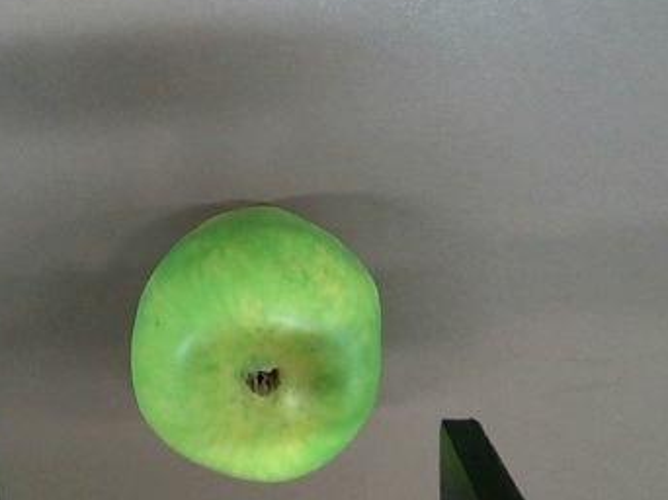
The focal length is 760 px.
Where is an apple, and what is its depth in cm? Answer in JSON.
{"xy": [258, 340], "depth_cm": 20.9}
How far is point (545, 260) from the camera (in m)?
0.26
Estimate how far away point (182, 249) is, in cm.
23.4
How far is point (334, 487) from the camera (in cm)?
28.4
